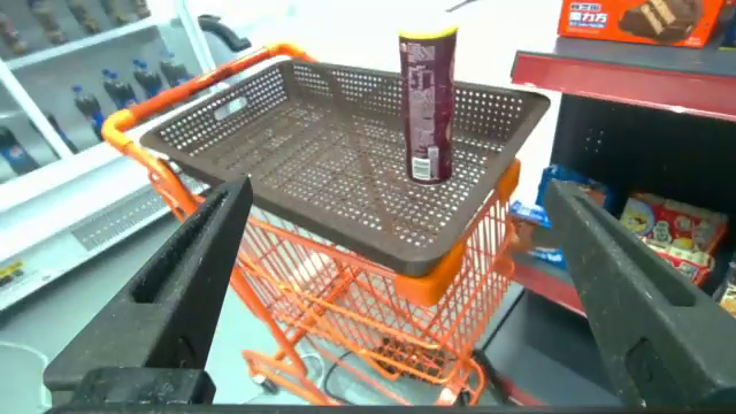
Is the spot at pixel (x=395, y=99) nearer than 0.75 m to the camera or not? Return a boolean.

true

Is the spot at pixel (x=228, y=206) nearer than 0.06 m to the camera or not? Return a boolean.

false

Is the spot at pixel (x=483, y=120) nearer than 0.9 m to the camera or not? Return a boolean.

true

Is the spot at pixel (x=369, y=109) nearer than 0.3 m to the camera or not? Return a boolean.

false

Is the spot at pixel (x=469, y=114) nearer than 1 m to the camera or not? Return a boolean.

true

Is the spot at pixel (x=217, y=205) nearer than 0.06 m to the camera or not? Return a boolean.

false

